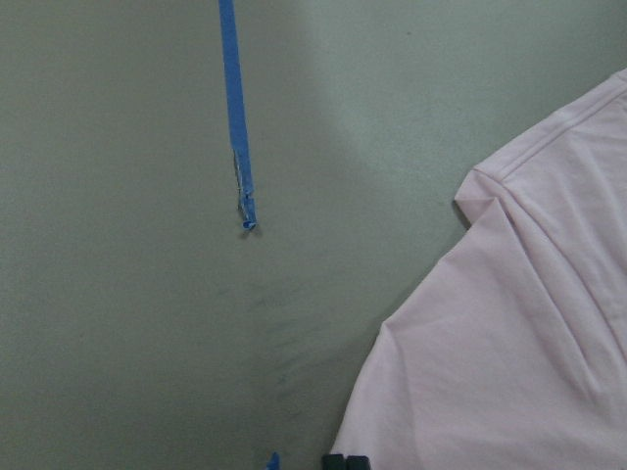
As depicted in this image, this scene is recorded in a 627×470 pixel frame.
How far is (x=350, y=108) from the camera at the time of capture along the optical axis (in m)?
0.279

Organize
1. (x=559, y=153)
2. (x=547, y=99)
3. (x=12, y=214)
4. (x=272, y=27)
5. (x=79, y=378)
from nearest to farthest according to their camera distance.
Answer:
(x=79, y=378), (x=12, y=214), (x=559, y=153), (x=547, y=99), (x=272, y=27)

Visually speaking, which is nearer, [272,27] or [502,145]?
[502,145]

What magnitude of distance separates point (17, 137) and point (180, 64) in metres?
0.105

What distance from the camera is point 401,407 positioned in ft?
0.652

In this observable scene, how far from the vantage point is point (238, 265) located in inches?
9.00

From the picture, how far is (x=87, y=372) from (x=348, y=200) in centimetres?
15.1

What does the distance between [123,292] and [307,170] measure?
0.115 metres

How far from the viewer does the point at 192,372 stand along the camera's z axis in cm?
20.4

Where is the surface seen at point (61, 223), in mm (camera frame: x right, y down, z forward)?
(-131, -7, 236)

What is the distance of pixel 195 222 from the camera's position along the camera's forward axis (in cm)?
23.9

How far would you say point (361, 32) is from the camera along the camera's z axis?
1.017 feet

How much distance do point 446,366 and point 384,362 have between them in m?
0.028

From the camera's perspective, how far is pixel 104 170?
0.826 ft

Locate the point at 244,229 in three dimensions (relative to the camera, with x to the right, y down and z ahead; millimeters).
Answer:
(-36, -4, 238)

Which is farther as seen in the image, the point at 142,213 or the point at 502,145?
the point at 502,145

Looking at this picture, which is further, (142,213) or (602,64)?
(602,64)

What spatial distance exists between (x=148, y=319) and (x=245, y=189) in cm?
8.4

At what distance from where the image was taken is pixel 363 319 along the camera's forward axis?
0.716 feet

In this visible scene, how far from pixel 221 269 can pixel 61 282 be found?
78mm

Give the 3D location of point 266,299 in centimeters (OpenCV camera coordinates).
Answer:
(-2.3, 3.0, 22.1)

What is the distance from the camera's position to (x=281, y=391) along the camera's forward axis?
20.2 centimetres

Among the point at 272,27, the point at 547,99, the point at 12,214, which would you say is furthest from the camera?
the point at 272,27
